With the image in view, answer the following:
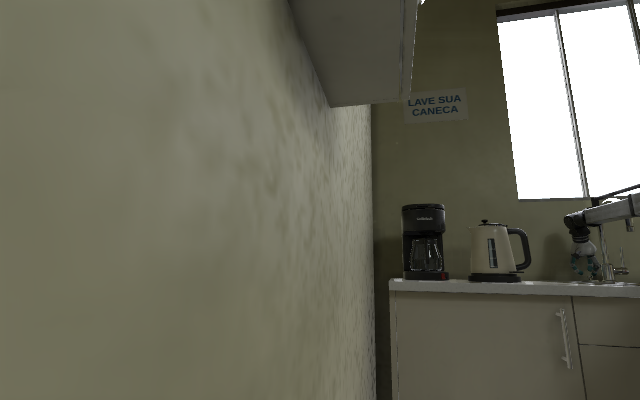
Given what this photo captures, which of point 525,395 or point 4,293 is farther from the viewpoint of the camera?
point 525,395

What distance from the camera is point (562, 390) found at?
97.0 centimetres

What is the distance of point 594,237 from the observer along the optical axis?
1533 mm

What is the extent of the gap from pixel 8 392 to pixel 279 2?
14.80 inches

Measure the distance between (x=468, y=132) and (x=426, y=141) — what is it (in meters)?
0.226

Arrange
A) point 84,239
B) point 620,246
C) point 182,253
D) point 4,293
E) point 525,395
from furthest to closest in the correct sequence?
point 620,246
point 525,395
point 182,253
point 84,239
point 4,293

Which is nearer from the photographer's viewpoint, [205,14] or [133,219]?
[133,219]

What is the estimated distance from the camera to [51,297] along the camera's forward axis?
0.108m

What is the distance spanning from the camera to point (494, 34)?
186.0 centimetres

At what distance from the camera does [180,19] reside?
0.181 m

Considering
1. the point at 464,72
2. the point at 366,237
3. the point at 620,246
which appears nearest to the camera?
the point at 366,237

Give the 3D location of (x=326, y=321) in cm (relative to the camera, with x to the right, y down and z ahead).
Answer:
(1.1, 20.0, 52.9)

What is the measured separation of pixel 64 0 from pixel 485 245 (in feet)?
4.375

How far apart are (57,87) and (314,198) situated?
37.5cm

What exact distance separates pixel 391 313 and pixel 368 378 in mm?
309

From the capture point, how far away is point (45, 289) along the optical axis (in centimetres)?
10.7

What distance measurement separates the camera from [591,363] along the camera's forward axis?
3.177ft

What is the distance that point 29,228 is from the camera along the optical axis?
0.336ft

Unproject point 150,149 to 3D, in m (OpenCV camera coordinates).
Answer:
(-0.082, -0.024, 0.155)

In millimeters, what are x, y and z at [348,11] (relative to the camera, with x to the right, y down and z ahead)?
(35, -230, 391)

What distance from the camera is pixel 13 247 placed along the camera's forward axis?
98mm

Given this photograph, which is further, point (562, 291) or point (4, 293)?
point (562, 291)

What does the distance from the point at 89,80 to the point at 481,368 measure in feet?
4.058
